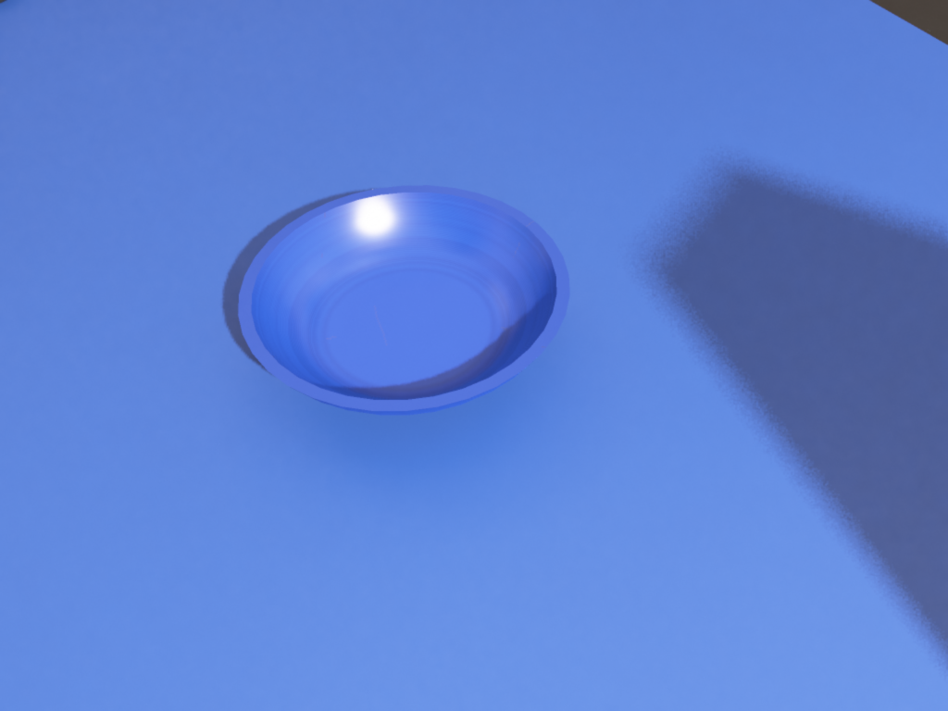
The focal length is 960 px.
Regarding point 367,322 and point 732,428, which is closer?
point 732,428

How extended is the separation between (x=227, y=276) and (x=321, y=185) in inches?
1.74

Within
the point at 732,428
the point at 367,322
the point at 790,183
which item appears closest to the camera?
the point at 732,428

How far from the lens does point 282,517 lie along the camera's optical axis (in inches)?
7.90

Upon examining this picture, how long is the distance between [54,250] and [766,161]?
0.204 meters

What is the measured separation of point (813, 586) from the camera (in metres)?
0.186

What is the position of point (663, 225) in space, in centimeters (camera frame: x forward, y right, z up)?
(26.2, 5.2, 3.6)

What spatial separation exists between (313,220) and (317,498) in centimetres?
7.5

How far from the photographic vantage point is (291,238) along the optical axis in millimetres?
237

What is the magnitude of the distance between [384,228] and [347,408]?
0.217ft

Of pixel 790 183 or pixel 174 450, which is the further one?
pixel 790 183

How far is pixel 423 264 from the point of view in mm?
248

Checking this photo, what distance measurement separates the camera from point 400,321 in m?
0.234

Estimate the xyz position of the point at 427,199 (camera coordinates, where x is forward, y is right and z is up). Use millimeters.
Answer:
(248, -12, 40)

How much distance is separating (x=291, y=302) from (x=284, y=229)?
0.77 inches

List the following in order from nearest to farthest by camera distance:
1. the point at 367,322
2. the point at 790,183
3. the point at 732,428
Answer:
the point at 732,428, the point at 367,322, the point at 790,183

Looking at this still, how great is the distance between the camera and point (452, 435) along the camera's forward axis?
0.703 ft

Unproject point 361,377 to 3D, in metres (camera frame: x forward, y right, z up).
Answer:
(0.222, -0.026, -0.005)

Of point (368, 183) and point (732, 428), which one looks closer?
point (732, 428)

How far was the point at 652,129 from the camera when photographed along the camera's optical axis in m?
0.295

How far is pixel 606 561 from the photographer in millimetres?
191

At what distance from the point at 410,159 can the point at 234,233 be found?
58mm

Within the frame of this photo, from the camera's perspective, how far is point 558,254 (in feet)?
0.750
